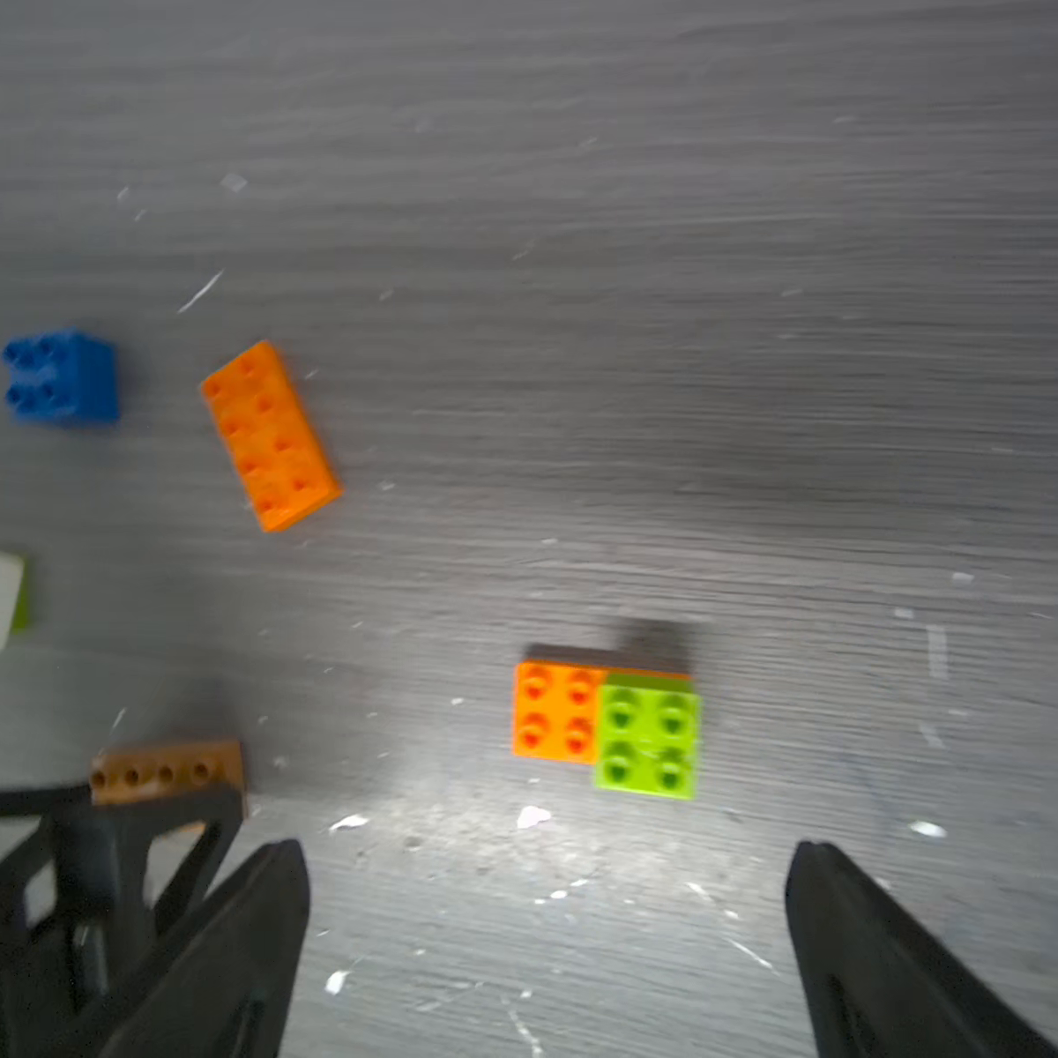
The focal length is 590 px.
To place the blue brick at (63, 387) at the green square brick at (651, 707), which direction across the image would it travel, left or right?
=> Right
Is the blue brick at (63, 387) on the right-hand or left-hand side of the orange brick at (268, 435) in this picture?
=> Left
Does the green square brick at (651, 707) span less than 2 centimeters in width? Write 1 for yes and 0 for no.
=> 0
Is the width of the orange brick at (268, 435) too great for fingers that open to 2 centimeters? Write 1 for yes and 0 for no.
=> 1
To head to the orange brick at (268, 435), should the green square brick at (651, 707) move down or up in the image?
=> Up
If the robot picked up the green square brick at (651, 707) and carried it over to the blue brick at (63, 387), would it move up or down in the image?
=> Up
